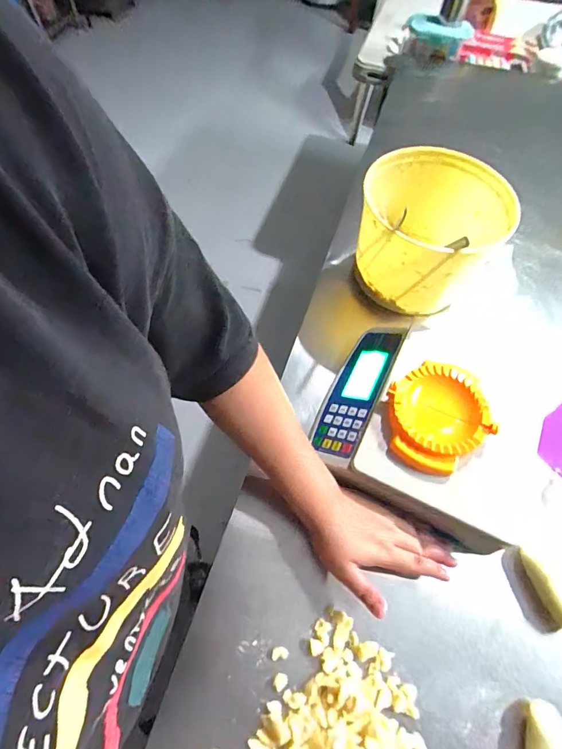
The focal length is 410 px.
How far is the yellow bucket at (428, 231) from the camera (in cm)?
57.3
